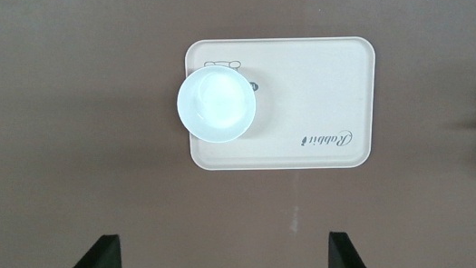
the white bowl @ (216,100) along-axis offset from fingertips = 41.2 centimetres
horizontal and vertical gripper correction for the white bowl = 4.3 centimetres to the left, 3.6 centimetres up
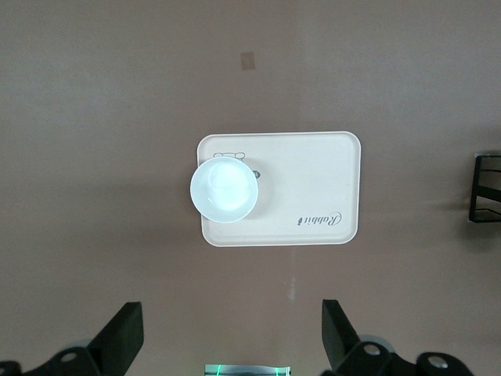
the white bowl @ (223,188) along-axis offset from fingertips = 41.3 centimetres
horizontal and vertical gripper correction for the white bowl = 4.6 centimetres to the left, 3.2 centimetres up
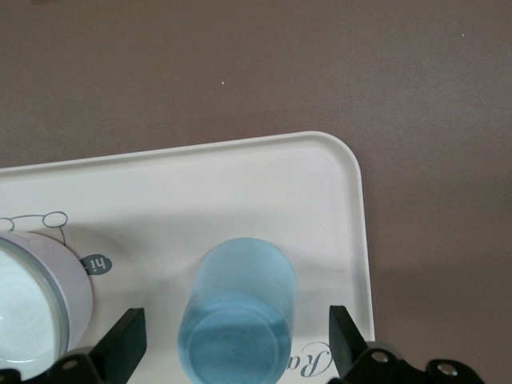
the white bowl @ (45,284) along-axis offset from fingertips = 1.4 centimetres
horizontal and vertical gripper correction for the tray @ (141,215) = 7.6 centimetres to the left, 4.2 centimetres up
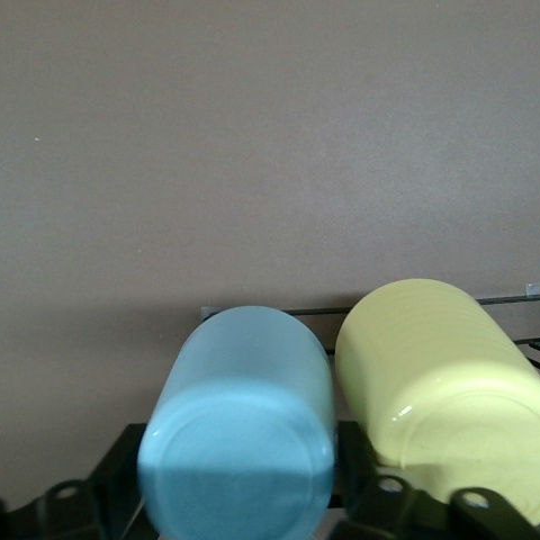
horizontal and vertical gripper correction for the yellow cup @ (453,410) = 6.1 centimetres to the right, 2.8 centimetres up
